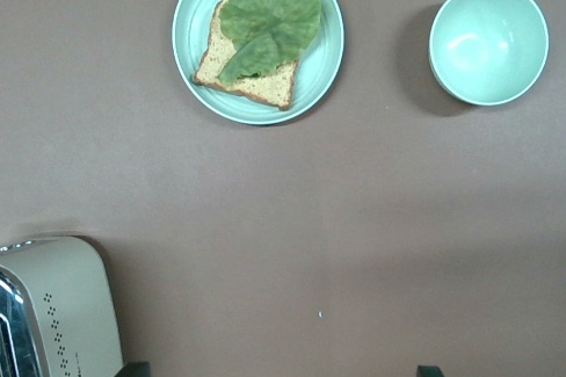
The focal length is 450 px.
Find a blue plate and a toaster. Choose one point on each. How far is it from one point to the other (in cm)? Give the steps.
Blue plate: pixel (198, 0), depth ≈ 52.3 cm
Toaster: pixel (28, 342), depth ≈ 39.5 cm
Offset in the image plane ≈ 38.5 cm
Depth offset = 52.3 - 39.5 = 12.8 cm
Straight-line distance = √(offset in the image plane² + depth offset²) = √(38.5² + 12.8²) = 40.6 cm
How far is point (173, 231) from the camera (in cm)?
55.9
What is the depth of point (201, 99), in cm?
52.5
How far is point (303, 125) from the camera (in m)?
0.550
